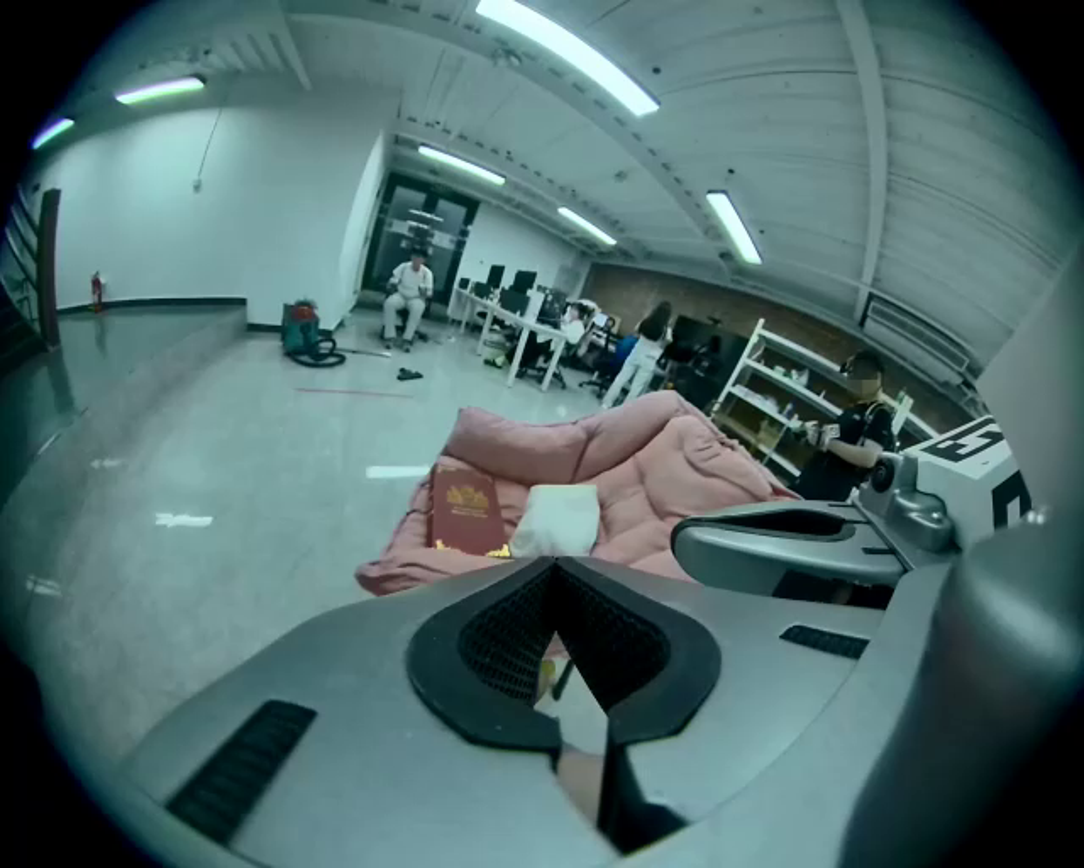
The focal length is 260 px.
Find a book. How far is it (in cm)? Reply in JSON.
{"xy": [466, 511], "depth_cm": 55.1}
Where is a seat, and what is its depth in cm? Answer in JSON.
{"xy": [661, 477], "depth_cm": 59.7}
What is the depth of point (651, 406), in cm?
74.0
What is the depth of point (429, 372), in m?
2.333
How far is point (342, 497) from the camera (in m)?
0.913
